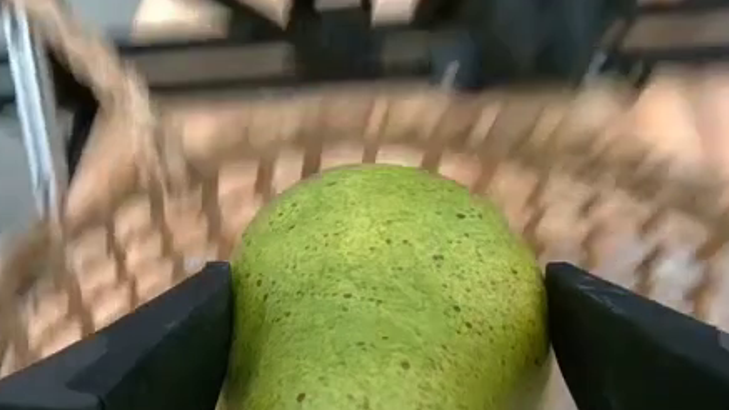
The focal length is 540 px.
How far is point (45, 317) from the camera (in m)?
0.181
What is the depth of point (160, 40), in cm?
48.5
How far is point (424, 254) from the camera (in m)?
0.094
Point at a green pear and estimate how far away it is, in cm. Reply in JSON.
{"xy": [382, 322], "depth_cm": 8.5}
